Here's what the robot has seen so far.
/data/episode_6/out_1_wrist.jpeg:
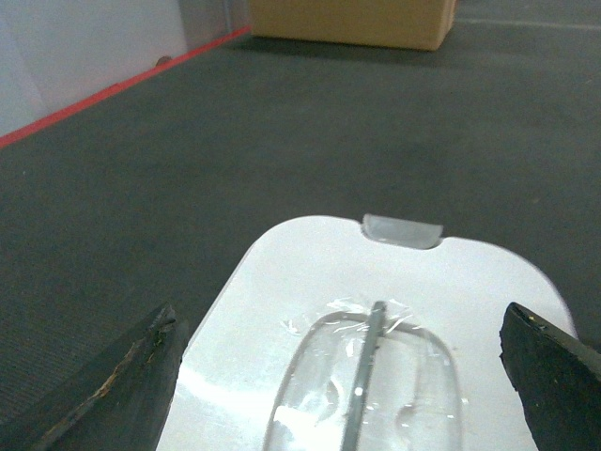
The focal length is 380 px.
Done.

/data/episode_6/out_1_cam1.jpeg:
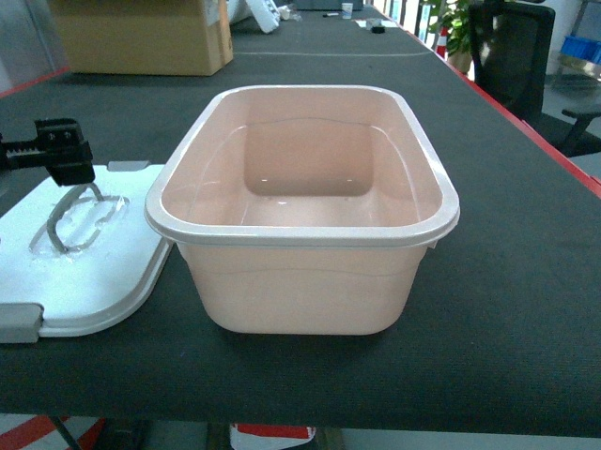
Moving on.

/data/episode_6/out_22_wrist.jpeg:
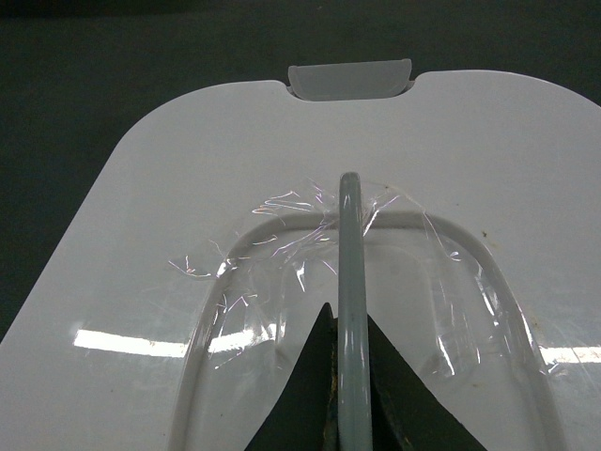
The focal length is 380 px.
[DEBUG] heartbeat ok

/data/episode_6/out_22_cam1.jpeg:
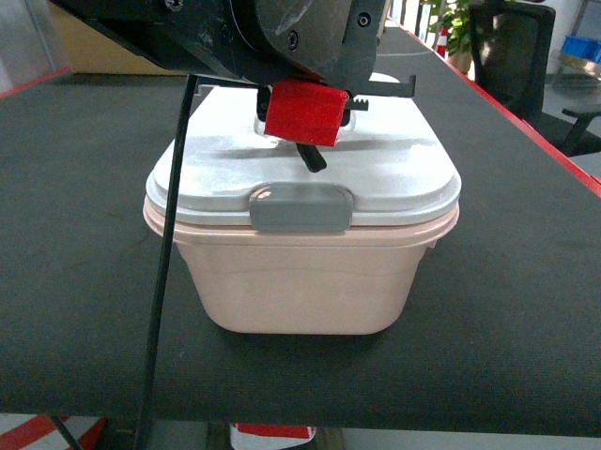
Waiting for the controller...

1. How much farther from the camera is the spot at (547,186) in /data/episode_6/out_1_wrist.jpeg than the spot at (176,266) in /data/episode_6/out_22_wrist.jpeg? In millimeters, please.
260 mm
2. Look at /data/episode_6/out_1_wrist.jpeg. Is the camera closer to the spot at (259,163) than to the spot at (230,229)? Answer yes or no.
No
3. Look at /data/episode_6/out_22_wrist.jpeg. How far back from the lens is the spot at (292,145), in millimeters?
169 mm
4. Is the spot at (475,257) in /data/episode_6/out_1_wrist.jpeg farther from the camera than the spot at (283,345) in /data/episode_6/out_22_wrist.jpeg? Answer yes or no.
Yes
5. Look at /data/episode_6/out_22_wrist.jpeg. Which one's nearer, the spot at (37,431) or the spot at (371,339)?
The spot at (371,339)
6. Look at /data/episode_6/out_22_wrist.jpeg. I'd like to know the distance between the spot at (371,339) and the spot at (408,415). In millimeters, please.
17 mm
